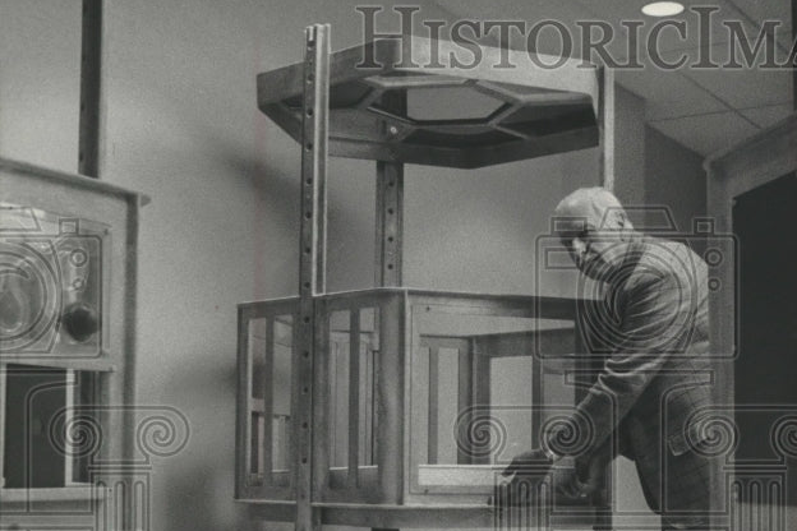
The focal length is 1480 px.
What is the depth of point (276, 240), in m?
4.618
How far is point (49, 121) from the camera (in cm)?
350.5
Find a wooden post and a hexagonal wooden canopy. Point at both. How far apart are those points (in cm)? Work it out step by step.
Wooden post: pixel (307, 397), depth ≈ 412.9 cm
Hexagonal wooden canopy: pixel (443, 104), depth ≈ 496.6 cm
Offset in the image plane ≈ 106.9 cm
Depth offset = 496.6 - 412.9 = 83.7 cm
Total distance = sqrt(offset in the image plane^2 + depth offset^2) = sqrt(106.9^2 + 83.7^2) = 135.8 cm
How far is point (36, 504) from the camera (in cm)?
271.1
